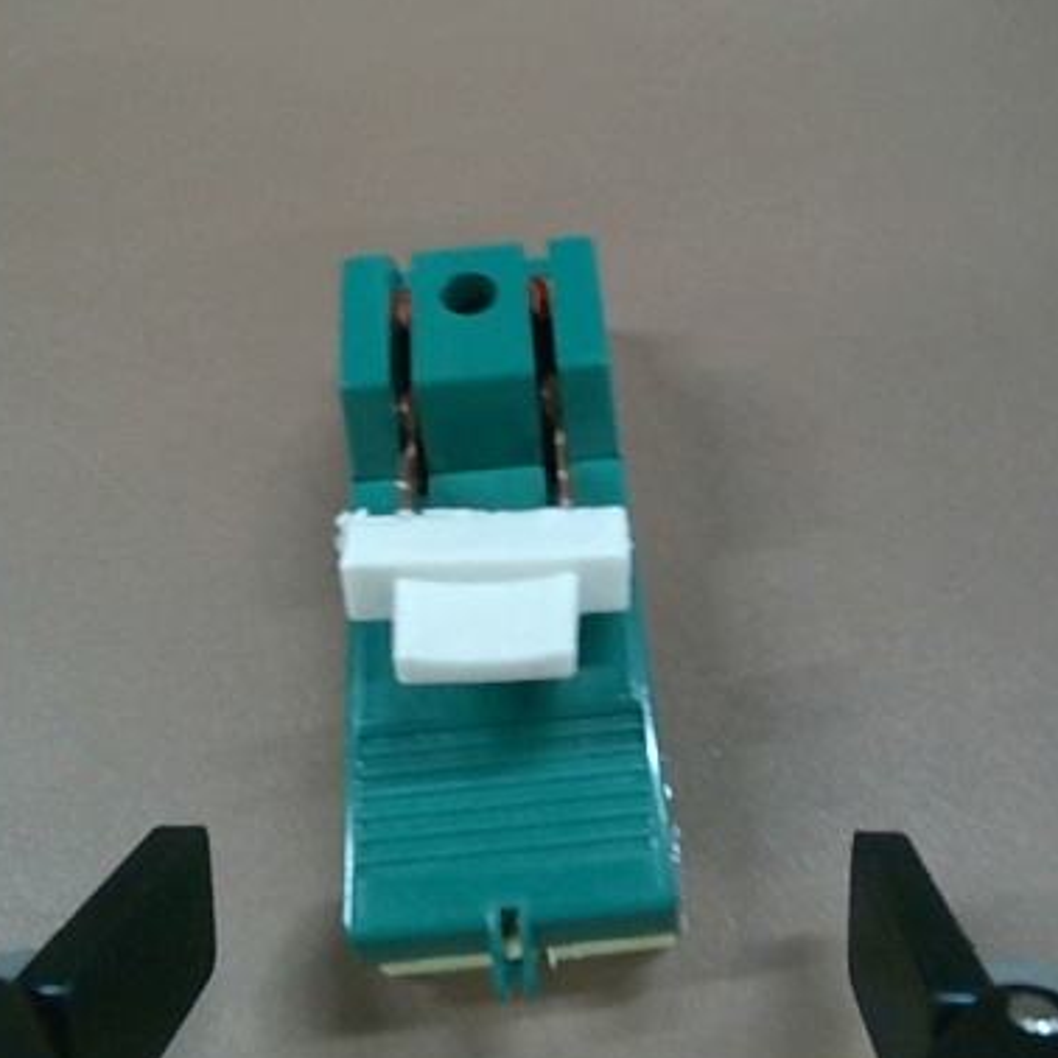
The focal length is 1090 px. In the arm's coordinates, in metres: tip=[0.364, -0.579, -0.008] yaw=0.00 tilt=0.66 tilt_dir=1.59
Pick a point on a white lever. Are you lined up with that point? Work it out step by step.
White lever: at (485, 586)
Where the gripper would land if it went straight down: (531, 892)
Offset right in the image ≈ -0.002 m
Offset up in the image ≈ 0.027 m
Image right, in the arm's axes = (cos(yaw), sin(yaw)) = (cos(0.00), sin(0.00)) = (1.000, 0.000)
Image up, in the arm's axes = (-sin(yaw), cos(yaw)) = (0.000, 1.000)
Move = offset right · image right + offset up · image up = -0.002 · (1.000, 0.000) + 0.027 · (0.000, 1.000) = (-0.002, 0.027) m
New position = tip + move = (0.364, -0.579) + (-0.002, 0.027) = (0.362, -0.552) m
Distance to move = √((-0.002)² + 0.027²) = 0.027 m
Lined up (within 0.02 m)? 0.027 ≥ 0.02, so no
